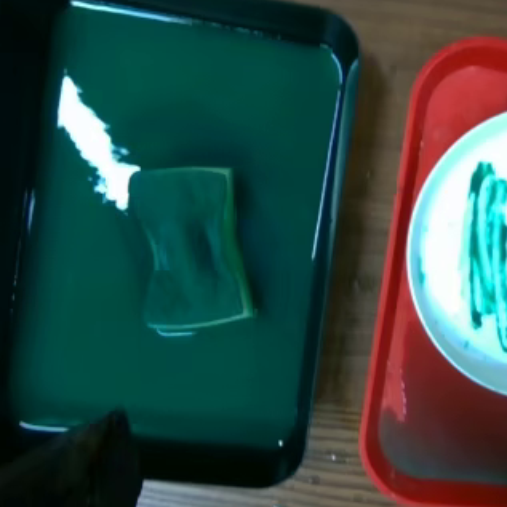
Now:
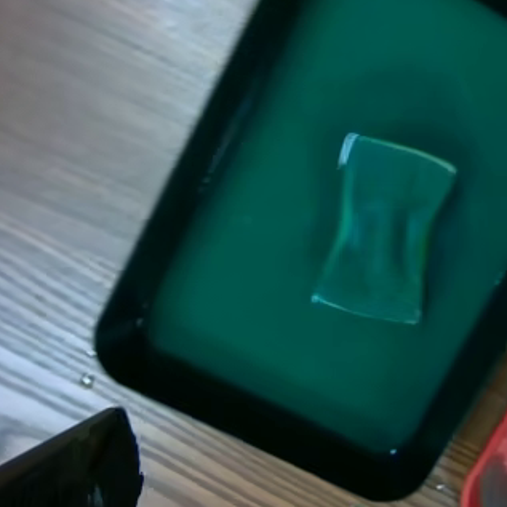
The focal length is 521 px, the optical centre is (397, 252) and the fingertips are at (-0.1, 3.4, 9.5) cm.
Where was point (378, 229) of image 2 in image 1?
[176, 245]
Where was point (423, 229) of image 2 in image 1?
[221, 232]
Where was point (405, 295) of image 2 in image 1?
[223, 293]
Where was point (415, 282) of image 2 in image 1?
[231, 279]
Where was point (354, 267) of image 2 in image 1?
[169, 287]
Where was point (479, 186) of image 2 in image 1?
[263, 178]
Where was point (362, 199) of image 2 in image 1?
[152, 226]
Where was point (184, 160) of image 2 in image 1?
out of view
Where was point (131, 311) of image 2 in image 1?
out of view
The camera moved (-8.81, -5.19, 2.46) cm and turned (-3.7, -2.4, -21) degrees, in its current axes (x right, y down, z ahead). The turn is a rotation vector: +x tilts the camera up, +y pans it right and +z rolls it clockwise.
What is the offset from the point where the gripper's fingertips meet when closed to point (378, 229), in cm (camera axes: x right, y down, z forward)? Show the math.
Match in image 1: (176, 245)
Lens distortion: small
Without the rotation = (176, 245) rotated by (3.7, 2.4, 21) degrees = (222, 138)
Parallax in x = 222 - 378 = -156 px
Pixels from centre = 222 - 397 = -175 px
Depth = (focal length · move right - pixels from centre · move ahead) / parallax = (521 · (-8.81) - (-175) · 2.46) / (-156) = (-4590.01 - (-430.5)) / (-156) = -4159.51 / (-156) = 26.7 cm
Right of the camera = (x - centre x) · depth / focal length = (378 - 397) · 26.7 / 521 = -1.0 cm
Down from the camera = (y - centre y) · depth / focal length = (229 - 252) · 26.7 / 521 = -1.2 cm
Offset = (right, down, depth) - fingertips = (-1.0, -1.2, 26.7) - (-0.1, 3.4, 9.5) = (-0.9, -4.6, 17.2) cm
Between the fingers? no
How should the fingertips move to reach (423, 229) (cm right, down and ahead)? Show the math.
Match in image 1: (221, 232)
Lens distortion: small
Without the rotation = (221, 232) rotated by (3.7, 2.4, 21) degrees = (268, 142)
Parallax in x = 268 - 423 = -155 px
Pixels from centre = 268 - 397 = -129 px
Depth = (focal length · move right - pixels from centre · move ahead) / parallax = (521 · (-8.81) - (-129) · 2.46) / (-155) = (-4590.01 - (-317.34)) / (-155) = -4272.67 / (-155) = 27.6 cm
Right of the camera = (x - centre x) · depth / focal length = (423 - 397) · 27.6 / 521 = 1.4 cm
Down from the camera = (y - centre y) · depth / focal length = (229 - 252) · 27.6 / 521 = -1.2 cm
Offset = (right, down, depth) - fingertips = (1.4, -1.2, 27.6) - (-0.1, 3.4, 9.5) = (1.5, -4.6, 18.1) cm
Between the fingers? no
